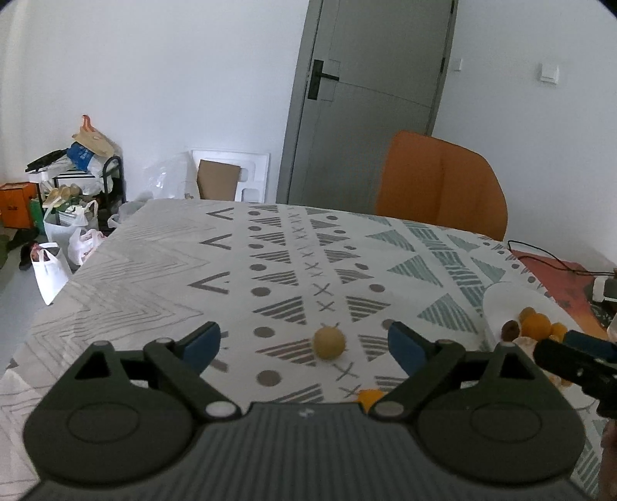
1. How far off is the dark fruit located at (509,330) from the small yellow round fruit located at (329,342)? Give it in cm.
22.1
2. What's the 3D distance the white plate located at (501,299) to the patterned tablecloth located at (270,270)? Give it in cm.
29.5
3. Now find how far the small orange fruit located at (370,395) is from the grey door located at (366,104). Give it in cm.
165.6
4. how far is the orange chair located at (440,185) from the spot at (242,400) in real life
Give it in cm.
80.9
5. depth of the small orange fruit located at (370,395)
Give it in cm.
19.2
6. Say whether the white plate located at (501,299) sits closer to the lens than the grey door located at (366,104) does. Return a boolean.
true
